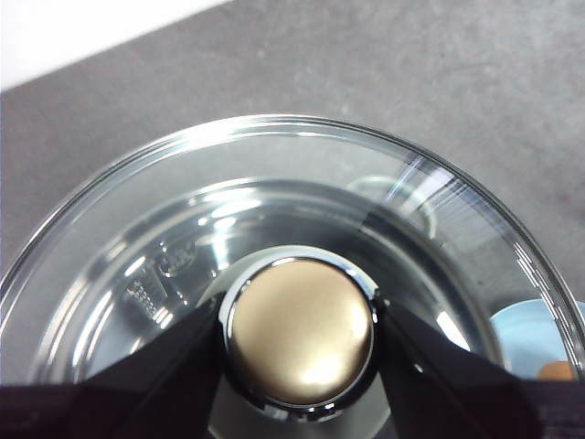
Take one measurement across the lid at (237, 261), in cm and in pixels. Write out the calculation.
Real size ~ 20.0 cm
Edges: (15, 261), (547, 261)
Size in the image = 547 - 15 = 532 px
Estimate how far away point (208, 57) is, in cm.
56.2
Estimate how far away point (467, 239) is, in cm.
17.9
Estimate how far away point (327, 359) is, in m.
0.102
